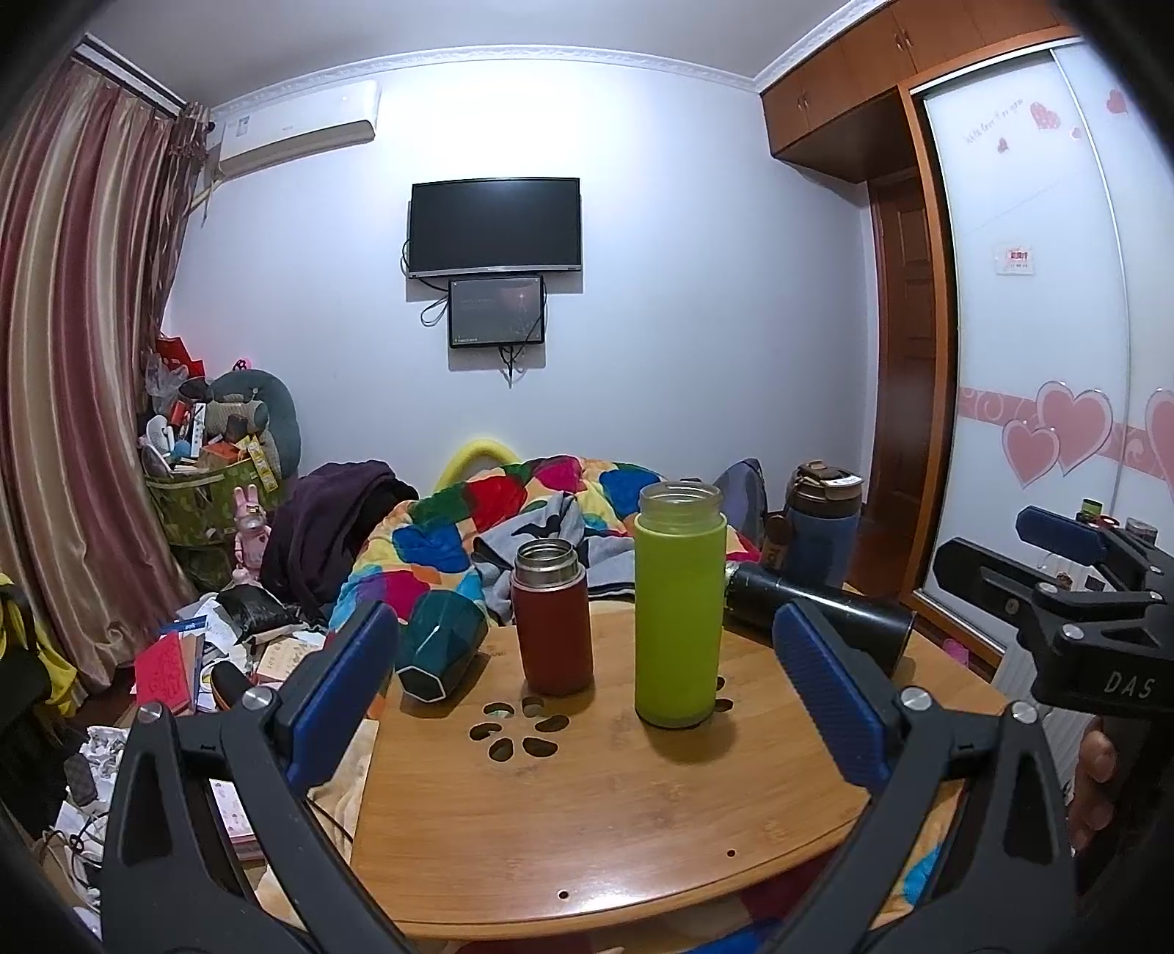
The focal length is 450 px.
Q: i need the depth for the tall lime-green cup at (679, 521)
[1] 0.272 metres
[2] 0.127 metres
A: 1
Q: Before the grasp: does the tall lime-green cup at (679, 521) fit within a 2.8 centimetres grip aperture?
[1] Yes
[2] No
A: 2
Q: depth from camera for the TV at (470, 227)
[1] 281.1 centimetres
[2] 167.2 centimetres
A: 2
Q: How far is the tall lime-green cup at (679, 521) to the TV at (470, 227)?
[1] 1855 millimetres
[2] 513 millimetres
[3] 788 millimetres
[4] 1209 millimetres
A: 1
